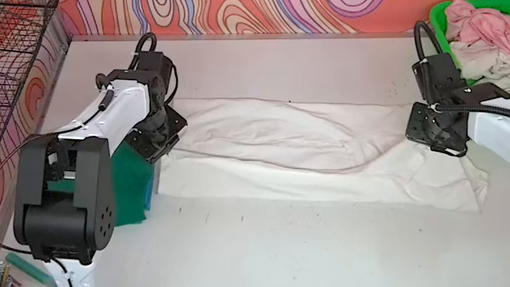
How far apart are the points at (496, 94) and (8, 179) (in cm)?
96.6
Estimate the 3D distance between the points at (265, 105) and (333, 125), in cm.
15.8
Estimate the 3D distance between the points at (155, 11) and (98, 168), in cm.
76.5
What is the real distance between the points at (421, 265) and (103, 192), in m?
0.607
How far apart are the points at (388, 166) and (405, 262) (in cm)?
18.5
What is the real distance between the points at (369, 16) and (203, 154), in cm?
56.5
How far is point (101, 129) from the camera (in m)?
0.572
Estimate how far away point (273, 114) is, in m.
1.075
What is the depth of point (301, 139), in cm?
103.5
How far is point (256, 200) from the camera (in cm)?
94.4
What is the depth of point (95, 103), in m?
0.629
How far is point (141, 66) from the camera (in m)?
0.812
